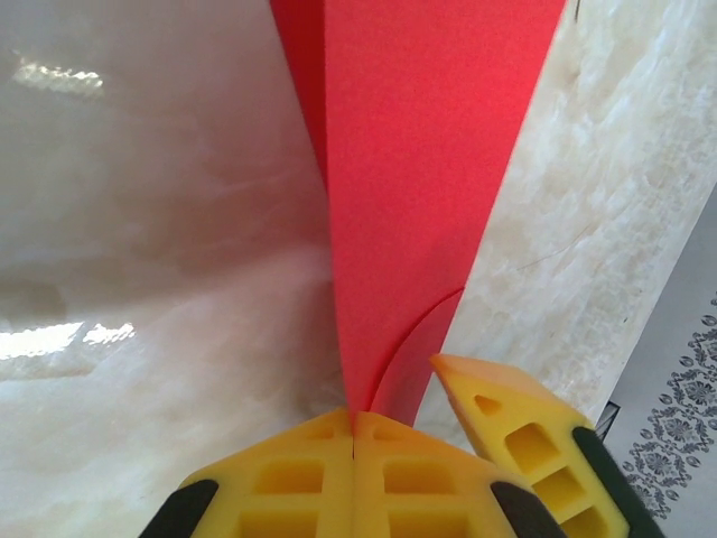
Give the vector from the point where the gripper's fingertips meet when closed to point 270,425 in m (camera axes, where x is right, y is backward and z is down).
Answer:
(-0.029, -0.057, 0.018)

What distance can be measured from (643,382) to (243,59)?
67.5cm

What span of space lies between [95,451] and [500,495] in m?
0.102

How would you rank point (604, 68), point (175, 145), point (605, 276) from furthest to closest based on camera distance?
1. point (605, 276)
2. point (604, 68)
3. point (175, 145)

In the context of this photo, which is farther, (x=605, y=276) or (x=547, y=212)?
(x=605, y=276)

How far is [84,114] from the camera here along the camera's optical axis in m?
0.081

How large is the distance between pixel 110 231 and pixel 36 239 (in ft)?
0.043

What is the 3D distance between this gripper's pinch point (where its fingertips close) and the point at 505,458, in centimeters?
3.3

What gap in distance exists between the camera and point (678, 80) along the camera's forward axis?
26.5 centimetres

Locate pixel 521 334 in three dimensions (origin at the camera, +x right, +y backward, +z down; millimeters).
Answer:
(103, -266, 37)

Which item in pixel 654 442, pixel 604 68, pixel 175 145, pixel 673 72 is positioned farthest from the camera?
pixel 654 442

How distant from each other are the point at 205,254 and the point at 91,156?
0.110ft

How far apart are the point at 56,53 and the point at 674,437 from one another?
739 mm

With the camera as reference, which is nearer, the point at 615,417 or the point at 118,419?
the point at 118,419

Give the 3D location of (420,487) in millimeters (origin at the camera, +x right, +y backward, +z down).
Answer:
(11, -73, 35)

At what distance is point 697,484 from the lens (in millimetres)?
569

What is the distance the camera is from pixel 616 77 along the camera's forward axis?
212 mm

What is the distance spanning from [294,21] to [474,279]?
0.138 m

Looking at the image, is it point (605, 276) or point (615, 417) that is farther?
point (615, 417)

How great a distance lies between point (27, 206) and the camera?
0.082 meters

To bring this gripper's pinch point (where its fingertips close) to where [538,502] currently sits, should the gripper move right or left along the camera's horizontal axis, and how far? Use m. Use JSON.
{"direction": "right", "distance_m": 0.024}

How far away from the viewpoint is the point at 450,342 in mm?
211

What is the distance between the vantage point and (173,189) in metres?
0.098

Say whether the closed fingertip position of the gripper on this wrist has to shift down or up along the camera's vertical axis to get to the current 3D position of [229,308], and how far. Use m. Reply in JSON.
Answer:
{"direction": "up", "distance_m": 0.024}

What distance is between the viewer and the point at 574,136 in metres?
0.208

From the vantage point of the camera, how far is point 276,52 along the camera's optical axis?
3.92 inches

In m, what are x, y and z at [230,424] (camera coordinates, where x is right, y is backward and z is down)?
(-0.038, -0.138, 0.048)
